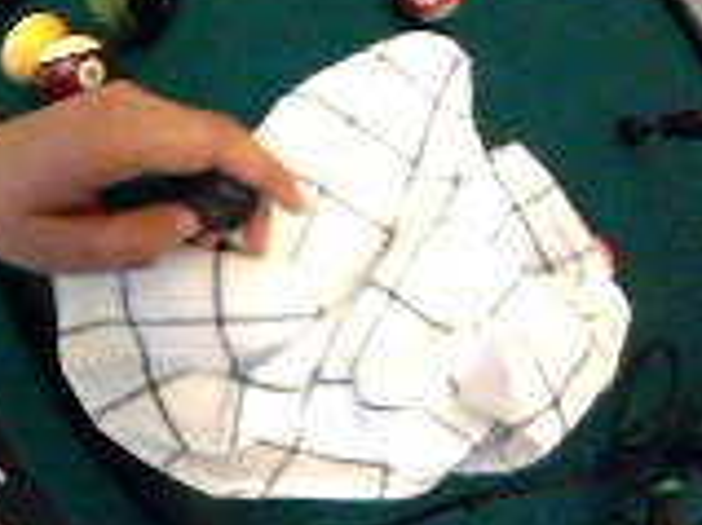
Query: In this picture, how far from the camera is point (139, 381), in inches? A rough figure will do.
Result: Roughly 7 in.
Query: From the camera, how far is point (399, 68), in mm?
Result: Maybe 224 mm.
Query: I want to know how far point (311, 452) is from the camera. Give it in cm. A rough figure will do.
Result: 18 cm, roughly.
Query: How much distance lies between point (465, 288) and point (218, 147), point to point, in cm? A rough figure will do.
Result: Just about 14 cm.
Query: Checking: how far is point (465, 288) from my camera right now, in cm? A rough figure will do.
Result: Its depth is about 18 cm.
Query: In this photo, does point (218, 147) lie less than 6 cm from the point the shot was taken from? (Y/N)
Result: N.
